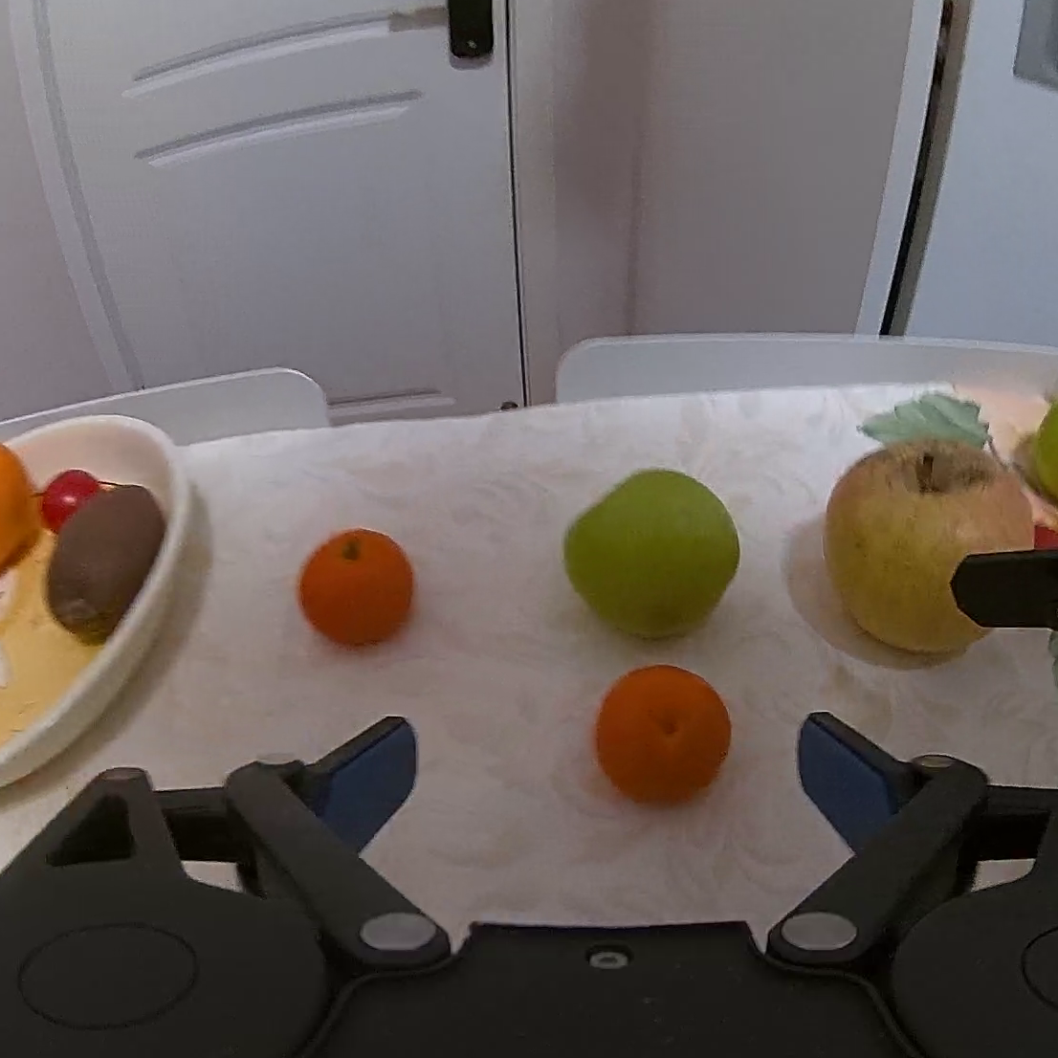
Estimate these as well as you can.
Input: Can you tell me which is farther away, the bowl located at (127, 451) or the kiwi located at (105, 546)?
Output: bowl
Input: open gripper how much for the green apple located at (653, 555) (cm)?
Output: 5.1
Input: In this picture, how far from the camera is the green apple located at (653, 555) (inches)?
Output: 8.0
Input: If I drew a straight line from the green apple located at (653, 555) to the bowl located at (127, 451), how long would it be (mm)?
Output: 241
